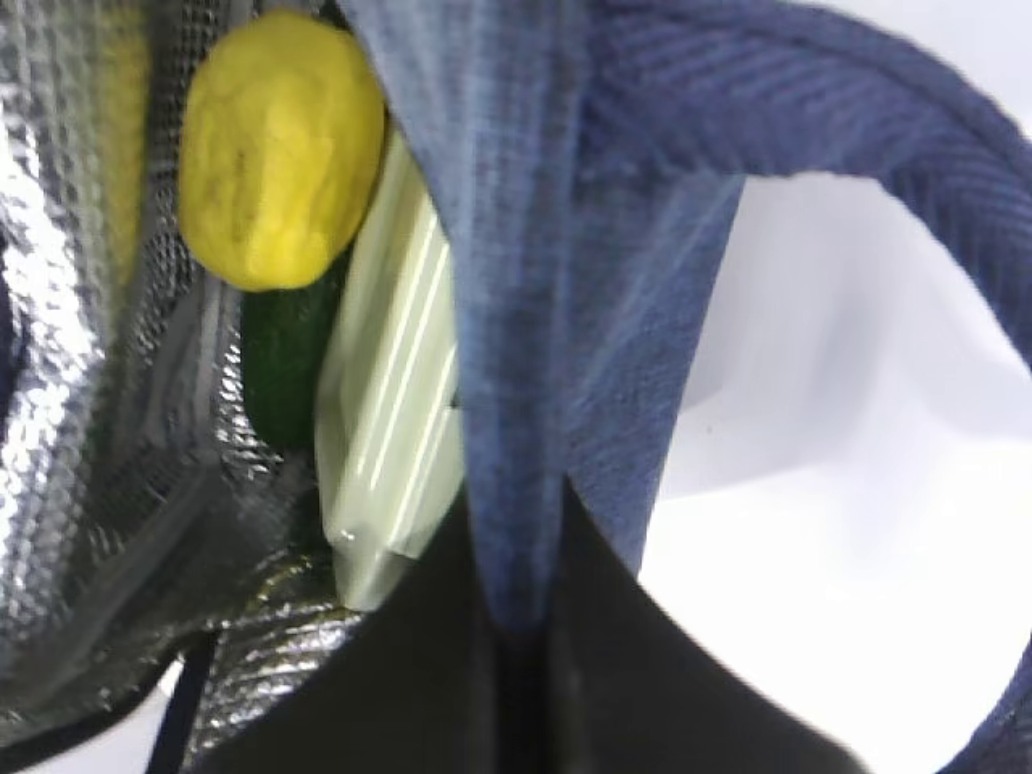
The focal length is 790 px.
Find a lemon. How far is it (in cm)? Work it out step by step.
Pixel: (281, 144)
Endpoints: (183, 137), (377, 167)
Size in pixels = sqrt((377 - 183)**2 + (167 - 137)**2) = 196 px
True size ~ 4.3 cm
Distance = focal length * true size / size in pixels = 790 * 4.3 / 196 = 17.3 cm
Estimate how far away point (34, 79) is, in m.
0.14
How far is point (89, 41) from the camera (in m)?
0.15
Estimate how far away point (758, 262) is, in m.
0.21
